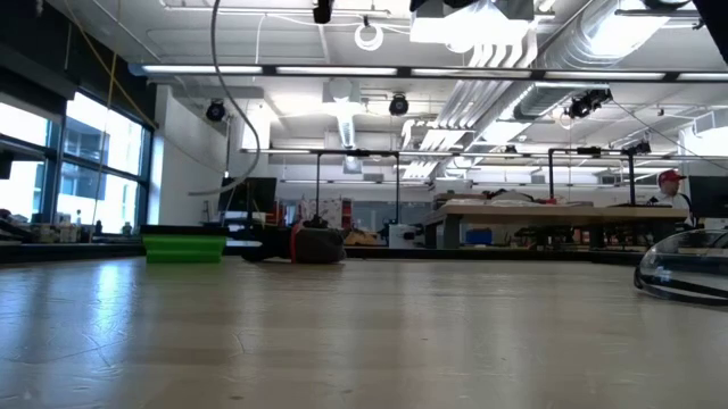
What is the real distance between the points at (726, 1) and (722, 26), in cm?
2.5
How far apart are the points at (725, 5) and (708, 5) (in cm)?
1.9
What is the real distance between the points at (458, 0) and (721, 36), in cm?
28.3
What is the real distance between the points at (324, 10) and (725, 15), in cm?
44.5
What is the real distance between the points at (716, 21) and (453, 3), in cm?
28.0
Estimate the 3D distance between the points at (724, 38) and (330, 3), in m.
0.45
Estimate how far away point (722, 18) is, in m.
0.39
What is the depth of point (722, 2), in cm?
38.6
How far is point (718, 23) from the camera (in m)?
0.40
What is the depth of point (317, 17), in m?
0.50
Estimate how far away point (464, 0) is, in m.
0.44
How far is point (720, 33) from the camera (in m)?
0.40
